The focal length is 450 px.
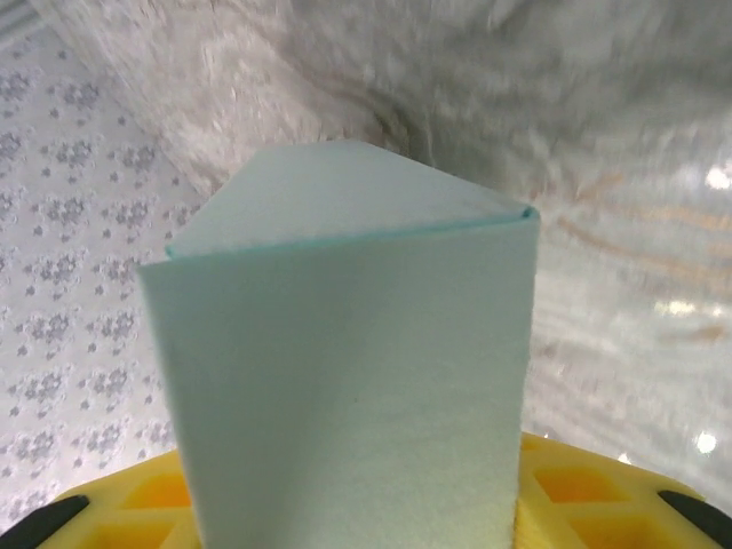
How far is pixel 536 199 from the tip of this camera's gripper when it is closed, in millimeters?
88

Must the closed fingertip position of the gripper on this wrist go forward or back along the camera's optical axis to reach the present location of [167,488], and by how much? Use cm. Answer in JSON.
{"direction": "back", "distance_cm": 2.3}

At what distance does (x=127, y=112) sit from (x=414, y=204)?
2.442ft

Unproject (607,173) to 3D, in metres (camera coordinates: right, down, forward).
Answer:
(0.060, -0.025, 0.110)

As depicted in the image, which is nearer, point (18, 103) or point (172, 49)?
point (172, 49)

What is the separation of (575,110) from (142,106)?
21.28 inches

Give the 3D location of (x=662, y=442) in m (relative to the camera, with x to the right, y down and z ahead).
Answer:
(0.122, 0.069, 0.183)

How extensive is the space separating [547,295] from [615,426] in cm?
8.5

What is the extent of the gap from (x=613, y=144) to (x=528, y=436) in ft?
0.228

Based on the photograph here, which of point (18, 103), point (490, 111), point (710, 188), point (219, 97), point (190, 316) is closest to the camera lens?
point (190, 316)

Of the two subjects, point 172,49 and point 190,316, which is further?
point 172,49

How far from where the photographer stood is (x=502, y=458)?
6.1cm

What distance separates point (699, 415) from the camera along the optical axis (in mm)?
152

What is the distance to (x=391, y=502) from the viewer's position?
0.061m

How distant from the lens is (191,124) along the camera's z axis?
39.9 centimetres

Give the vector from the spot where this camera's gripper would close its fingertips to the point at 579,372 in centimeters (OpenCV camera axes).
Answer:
(9.1, 0.7, 10.1)

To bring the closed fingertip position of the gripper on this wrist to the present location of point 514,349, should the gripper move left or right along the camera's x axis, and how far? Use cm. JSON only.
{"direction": "right", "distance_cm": 1.8}

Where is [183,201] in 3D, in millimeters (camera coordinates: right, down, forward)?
(-288, -115, 697)

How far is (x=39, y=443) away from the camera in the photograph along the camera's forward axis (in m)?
0.643

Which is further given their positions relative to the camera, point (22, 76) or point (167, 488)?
point (22, 76)

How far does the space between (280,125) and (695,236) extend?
202mm

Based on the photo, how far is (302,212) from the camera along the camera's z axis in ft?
0.207

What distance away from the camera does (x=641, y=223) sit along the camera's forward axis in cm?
11.3

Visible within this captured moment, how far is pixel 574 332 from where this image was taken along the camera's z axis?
0.570 ft

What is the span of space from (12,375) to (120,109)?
416 mm

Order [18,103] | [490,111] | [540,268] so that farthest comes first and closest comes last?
[18,103], [540,268], [490,111]

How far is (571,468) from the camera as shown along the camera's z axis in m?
0.071
